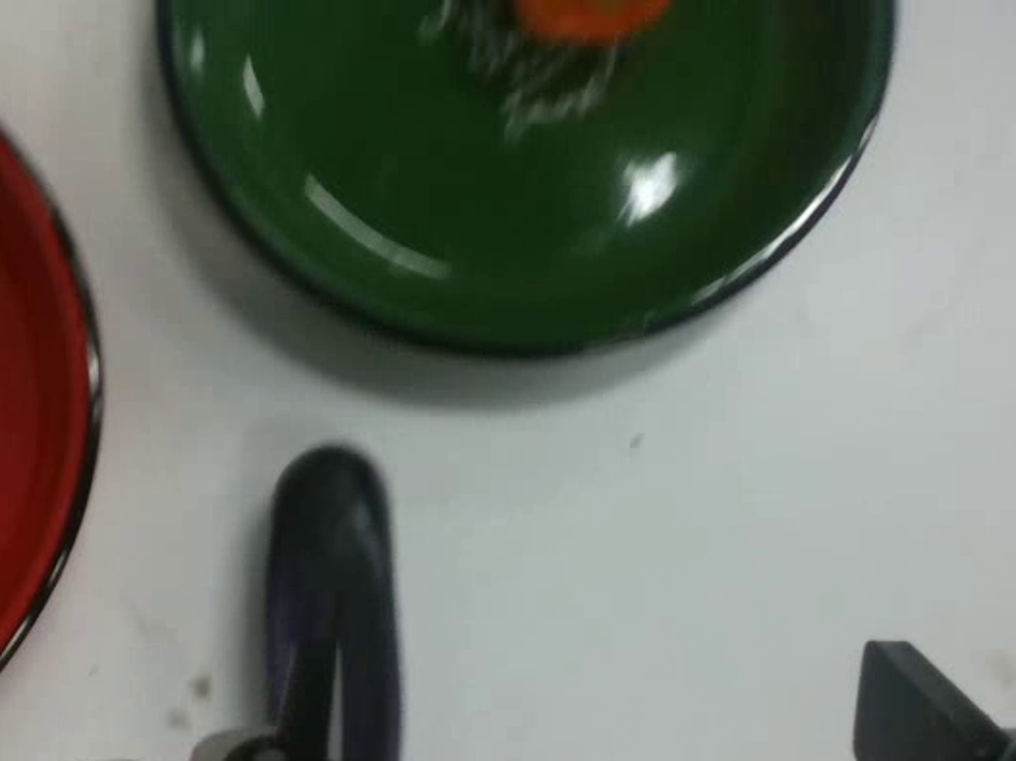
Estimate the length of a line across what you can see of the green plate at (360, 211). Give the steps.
Actual span ~ 19.0 cm
Opposite edges: (205, 178), (846, 178)
Apparent span = 846 - 205 = 641 px
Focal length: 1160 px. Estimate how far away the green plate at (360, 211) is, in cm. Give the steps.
Distance from the camera = focal length * actual span / apparent span = 1160 * 19.0 / 641 = 34.4 cm
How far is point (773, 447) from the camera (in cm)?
36.5
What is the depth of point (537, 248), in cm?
36.7
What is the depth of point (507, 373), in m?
0.368
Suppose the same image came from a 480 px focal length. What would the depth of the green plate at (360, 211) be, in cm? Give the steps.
Distance from the camera = focal length * actual span / apparent span = 480 * 19.0 / 641 = 14.2 cm
